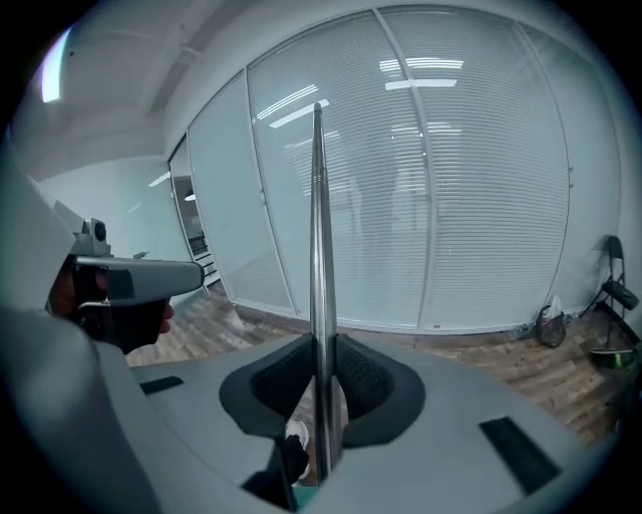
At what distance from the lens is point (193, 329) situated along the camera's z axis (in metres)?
1.318

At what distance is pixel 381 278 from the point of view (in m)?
0.917

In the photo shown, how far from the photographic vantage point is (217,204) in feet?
4.205

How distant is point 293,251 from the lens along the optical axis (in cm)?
111.3

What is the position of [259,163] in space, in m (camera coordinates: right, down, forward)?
(-0.463, -0.701, 0.953)

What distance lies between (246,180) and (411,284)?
1.405 meters

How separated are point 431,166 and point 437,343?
3.538 feet

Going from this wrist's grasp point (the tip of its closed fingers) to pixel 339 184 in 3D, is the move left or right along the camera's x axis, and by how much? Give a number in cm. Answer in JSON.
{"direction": "right", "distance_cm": 10.3}

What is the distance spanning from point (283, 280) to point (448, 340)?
52.63 inches

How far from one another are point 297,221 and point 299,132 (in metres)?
0.581

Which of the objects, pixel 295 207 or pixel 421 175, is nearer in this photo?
pixel 421 175

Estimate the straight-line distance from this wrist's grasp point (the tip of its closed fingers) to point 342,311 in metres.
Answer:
1.104

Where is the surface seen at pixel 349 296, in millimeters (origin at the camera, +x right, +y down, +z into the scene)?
(193, 271, 1061)

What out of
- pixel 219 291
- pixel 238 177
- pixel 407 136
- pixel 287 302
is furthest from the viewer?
pixel 219 291

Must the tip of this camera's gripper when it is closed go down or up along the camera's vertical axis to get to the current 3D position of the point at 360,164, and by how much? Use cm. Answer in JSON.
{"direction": "up", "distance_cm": 56.4}

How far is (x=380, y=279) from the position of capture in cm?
92.3

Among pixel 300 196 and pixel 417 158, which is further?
pixel 300 196

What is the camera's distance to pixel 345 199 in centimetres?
83.0

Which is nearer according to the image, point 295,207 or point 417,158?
point 417,158

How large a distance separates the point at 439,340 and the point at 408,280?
1.675 feet

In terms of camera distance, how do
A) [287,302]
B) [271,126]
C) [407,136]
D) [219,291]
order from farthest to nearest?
[219,291] → [287,302] → [271,126] → [407,136]

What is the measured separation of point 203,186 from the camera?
1.288 metres

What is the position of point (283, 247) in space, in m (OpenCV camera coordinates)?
(-0.301, -0.088, 1.135)

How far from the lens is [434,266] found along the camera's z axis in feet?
2.470

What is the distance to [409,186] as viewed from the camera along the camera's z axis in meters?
0.672

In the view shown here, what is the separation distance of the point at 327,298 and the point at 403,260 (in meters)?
0.856

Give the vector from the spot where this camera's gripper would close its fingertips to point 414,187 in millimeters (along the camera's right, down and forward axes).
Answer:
(477, -420, 557)
